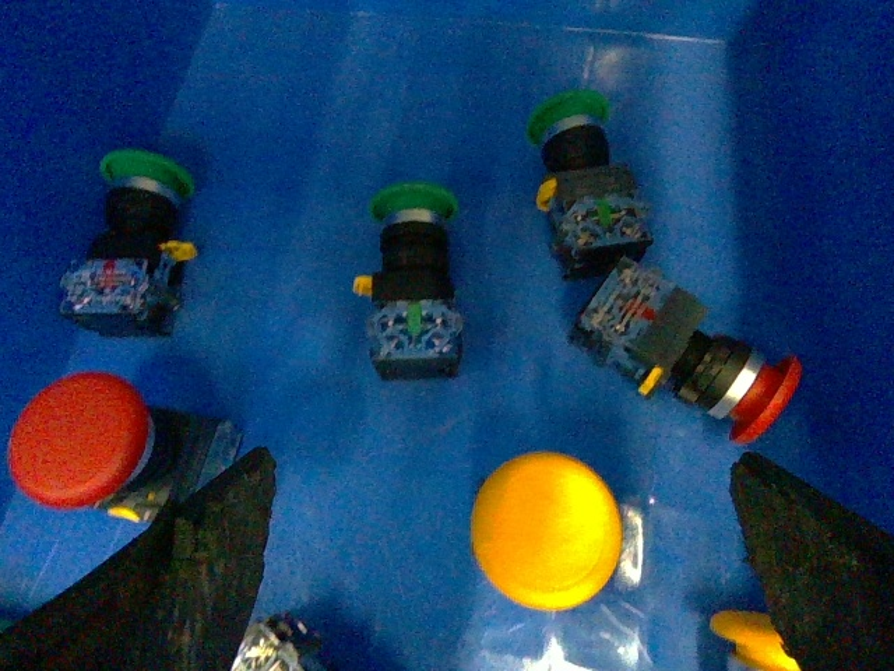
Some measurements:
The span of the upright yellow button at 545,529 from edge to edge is 1.6 in.
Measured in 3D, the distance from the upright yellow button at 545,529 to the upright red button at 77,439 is 5.2 in.
